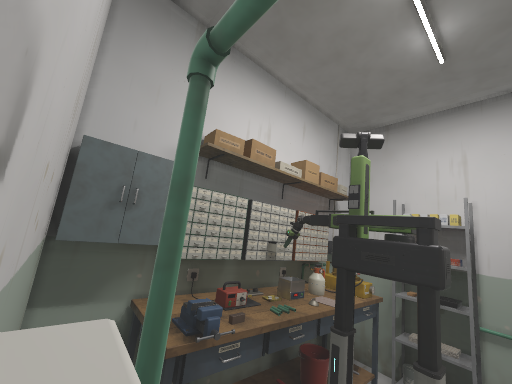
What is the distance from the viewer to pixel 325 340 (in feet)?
8.044

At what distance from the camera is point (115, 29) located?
1.362 m

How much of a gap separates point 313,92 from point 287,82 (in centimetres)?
32.3

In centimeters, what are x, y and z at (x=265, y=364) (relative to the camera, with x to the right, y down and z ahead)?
(8.4, 152.3, 196.3)

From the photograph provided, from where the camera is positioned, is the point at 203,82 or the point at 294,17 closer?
the point at 203,82

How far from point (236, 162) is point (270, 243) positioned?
0.713 meters

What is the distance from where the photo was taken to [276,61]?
2052mm

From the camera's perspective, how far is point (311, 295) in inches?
75.46

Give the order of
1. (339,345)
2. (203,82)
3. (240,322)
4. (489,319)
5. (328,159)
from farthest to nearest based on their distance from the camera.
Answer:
(328,159) → (489,319) → (240,322) → (339,345) → (203,82)

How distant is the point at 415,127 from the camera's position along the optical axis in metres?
2.643

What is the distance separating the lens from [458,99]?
226.6cm

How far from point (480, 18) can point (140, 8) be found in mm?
2254

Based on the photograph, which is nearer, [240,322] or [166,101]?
[240,322]

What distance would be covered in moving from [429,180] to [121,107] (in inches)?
116.15

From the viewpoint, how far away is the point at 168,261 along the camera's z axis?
284mm

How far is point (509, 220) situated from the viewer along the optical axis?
1.937m

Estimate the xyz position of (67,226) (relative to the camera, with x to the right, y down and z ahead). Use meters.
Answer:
(-0.848, 0.155, 1.001)

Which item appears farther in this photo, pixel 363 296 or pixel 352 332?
pixel 363 296

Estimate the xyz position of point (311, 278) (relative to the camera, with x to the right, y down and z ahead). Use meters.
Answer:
(0.498, 0.776, 1.994)

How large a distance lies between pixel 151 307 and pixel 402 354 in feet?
9.839

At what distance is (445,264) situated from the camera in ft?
2.815

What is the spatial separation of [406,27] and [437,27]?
0.669 ft

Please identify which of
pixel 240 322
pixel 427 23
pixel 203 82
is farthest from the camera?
pixel 427 23
